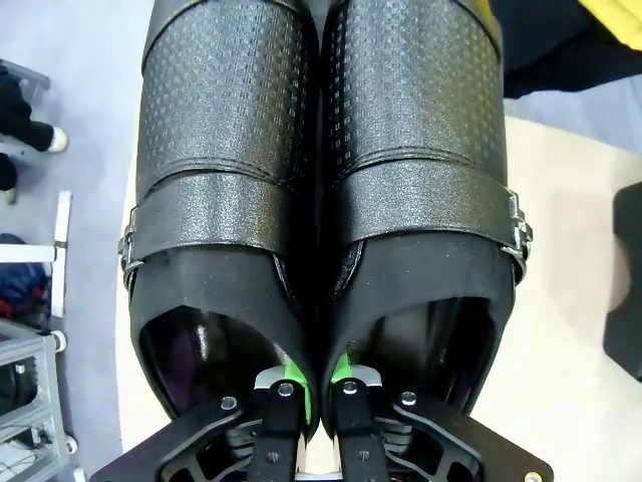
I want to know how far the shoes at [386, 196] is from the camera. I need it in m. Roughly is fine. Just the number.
0.10

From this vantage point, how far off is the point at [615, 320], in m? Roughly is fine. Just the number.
0.27

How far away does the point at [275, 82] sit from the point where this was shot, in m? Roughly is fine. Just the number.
0.11

